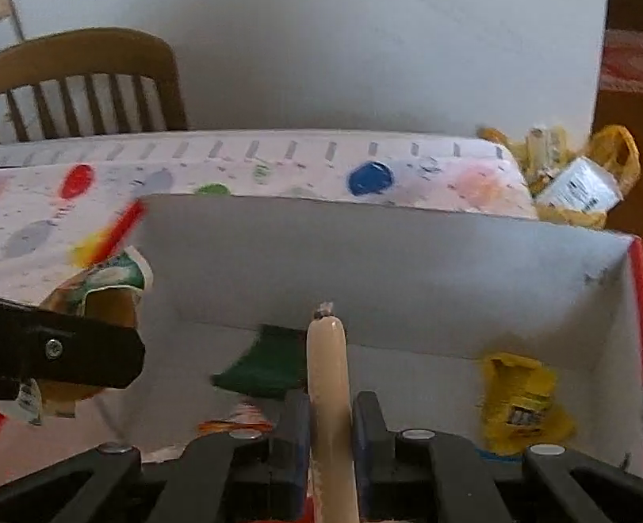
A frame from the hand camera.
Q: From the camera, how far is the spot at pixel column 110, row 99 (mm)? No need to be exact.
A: ~938 millimetres.
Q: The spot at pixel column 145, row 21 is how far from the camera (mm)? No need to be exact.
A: ~1164 millimetres.
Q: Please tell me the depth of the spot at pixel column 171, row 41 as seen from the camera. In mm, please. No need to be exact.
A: ~1193 millimetres.
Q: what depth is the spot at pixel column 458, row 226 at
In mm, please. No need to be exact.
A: ~292 millimetres.
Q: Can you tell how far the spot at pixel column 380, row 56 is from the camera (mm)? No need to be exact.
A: ~1160 millimetres.
